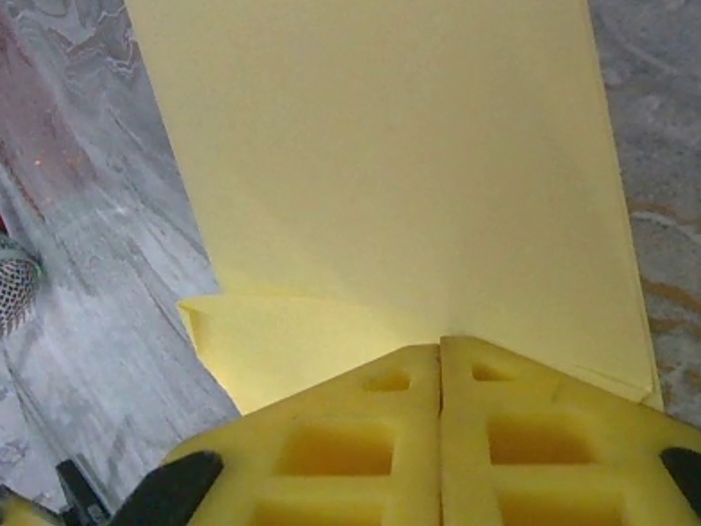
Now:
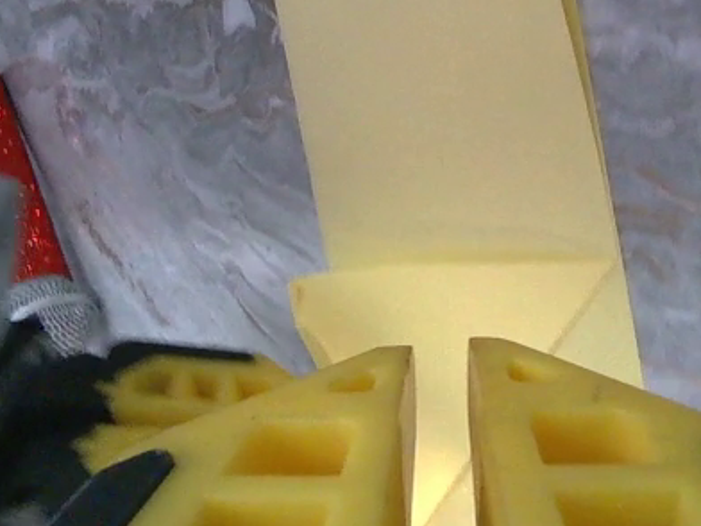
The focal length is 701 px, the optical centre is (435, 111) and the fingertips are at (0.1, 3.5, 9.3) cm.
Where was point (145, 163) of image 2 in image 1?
[36, 104]
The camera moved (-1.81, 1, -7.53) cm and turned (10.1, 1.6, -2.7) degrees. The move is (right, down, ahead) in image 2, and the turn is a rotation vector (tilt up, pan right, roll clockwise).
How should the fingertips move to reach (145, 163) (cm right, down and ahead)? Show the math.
Match in image 1: (36, 104)
Lens distortion: small
With the camera's turn undone = (36, 104) rotated by (-10.1, -1.6, 2.7) degrees = (3, 210)
Shift in x = 3 - 145 = -142 px
Pixels from centre = 3 - 435 = -432 px
Depth = (focal length * move right - pixels from centre * move ahead) / shift = (701 * (-1.81) - (-432) * (-7.53)) / (-142) = (-1268.81 - 3252.96) / (-142) = -4521.77 / (-142) = 31.8 cm
Right of the camera = (x - centre x) * depth / focal length = (145 - 435) * 31.8 / 701 = -13.2 cm
Down from the camera = (y - centre y) * depth / focal length = (163 - 111) * 31.8 / 701 = 2.4 cm
Offset = (right, down, depth) - fingertips = (-13.2, 2.4, 31.8) - (0.1, 3.5, 9.3) = (-13.3, -1.1, 22.5) cm
Between the fingers? no
